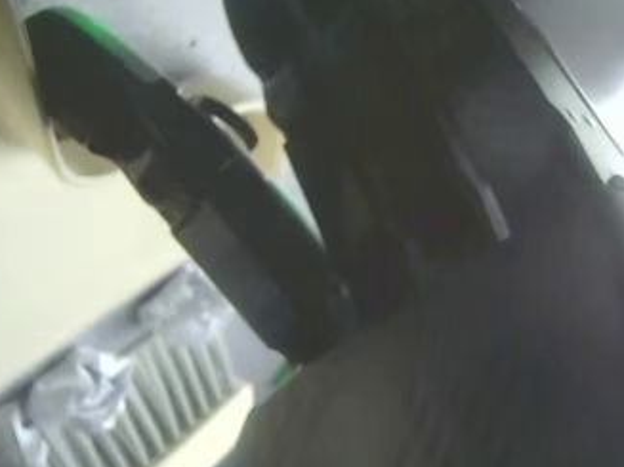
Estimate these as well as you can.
Q1. I'd like to know which is nearer the camera: the spot at pixel (176, 12) or the spot at pixel (102, 372).
a. the spot at pixel (176, 12)
b. the spot at pixel (102, 372)
A1. a.

Q2. Is the camera more than 9 cm away from the spot at pixel (208, 52)?
a. No
b. Yes
A2. b.

Q3. Along the viewing direction, how far away is the spot at pixel (119, 21)?
a. 16.5 cm
b. 8.6 cm
A3. a.

Q4. Estimate, in the real 3D scene, the distance from the spot at pixel (119, 21) to the spot at pixel (208, 52).
a. 5.6 cm
b. 3.8 cm
A4. b.

